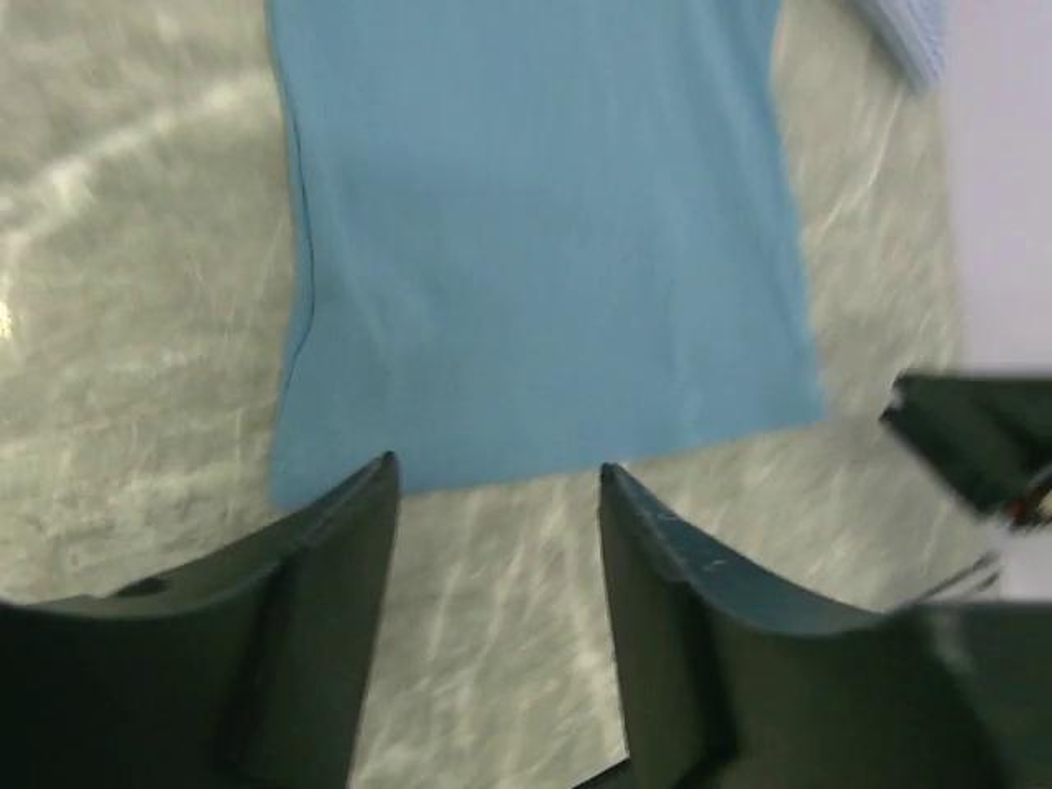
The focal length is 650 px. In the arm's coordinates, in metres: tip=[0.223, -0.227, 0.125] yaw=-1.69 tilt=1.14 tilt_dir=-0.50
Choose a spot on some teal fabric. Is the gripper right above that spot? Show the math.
Teal fabric: pixel (549, 272)
Going straight down, the gripper lands at: (316, 473)
Gap right in the picture ≈ 0.108 m
Gap up in the picture ≈ 0.098 m
Picture right, in the arm's axes = (cos(yaw), sin(yaw)) = (cos(-1.69), sin(-1.69)) = (-0.119, -0.993)
Picture up, in the arm's axes = (-sin(yaw), cos(yaw)) = (0.993, -0.119)
Move = gap right * picture right + gap up * picture up = 0.108 * (-0.119, -0.993) + 0.098 * (0.993, -0.119) = (0.084, -0.119) m
Target = tip + move = (0.223, -0.227) + (0.084, -0.119) = (0.307, -0.346) m
Distance to move = sqrt(0.084^2 + (-0.119)^2) = 0.146 m
Lined up (within 0.02 m)? 0.146 >= 0.02, so no
